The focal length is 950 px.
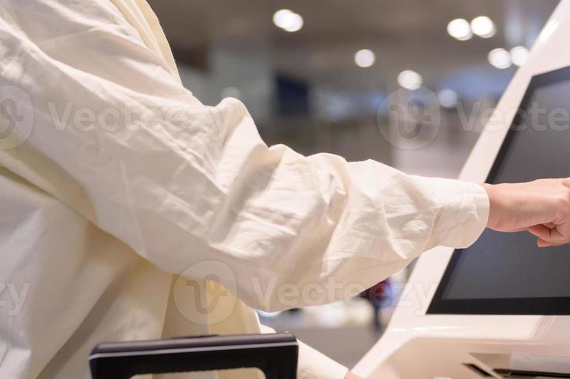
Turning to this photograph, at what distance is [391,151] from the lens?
15.3 meters

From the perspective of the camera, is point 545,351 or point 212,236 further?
point 545,351

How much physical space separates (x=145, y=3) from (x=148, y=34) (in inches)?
3.0

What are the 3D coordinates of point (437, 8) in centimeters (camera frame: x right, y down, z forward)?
(151, -179, 930)

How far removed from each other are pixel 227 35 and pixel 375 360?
885 cm

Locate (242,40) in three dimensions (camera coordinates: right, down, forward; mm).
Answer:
(-474, -1653, 10444)

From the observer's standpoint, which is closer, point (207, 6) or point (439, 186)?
point (439, 186)

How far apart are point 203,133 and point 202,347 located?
0.76 ft

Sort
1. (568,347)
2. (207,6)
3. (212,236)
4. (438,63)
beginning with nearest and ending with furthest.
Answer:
(212,236) → (568,347) → (207,6) → (438,63)

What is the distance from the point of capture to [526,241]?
4.81 ft

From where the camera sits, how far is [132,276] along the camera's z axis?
0.99m

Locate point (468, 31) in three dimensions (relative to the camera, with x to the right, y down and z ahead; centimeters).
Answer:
(197, -171, 1016)

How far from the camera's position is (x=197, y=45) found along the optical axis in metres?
10.5

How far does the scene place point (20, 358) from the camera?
0.91 metres

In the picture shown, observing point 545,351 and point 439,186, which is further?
point 545,351

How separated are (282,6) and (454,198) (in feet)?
27.2

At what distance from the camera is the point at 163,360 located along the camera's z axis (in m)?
0.78

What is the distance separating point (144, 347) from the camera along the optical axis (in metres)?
0.78

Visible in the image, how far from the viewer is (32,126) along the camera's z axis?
0.90 m

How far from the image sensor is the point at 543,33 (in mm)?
1728

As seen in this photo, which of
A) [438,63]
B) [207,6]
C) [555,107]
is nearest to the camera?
[555,107]

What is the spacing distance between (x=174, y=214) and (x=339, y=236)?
0.17 m

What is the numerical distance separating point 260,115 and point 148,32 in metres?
12.3
